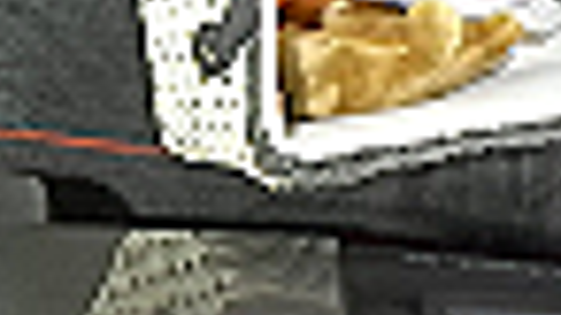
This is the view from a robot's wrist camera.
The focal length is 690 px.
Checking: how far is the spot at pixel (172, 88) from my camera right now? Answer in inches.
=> The camera is 17.2 inches from the spot at pixel (172, 88).
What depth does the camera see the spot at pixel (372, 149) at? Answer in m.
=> 0.377 meters.
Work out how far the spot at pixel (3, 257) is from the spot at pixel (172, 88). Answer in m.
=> Around 0.194 meters, point to point.
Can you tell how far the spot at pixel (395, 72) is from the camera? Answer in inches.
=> Estimated at 17.5 inches.
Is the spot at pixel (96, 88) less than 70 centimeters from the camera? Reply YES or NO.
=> YES
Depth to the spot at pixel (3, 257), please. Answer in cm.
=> 27.1 centimeters or so.
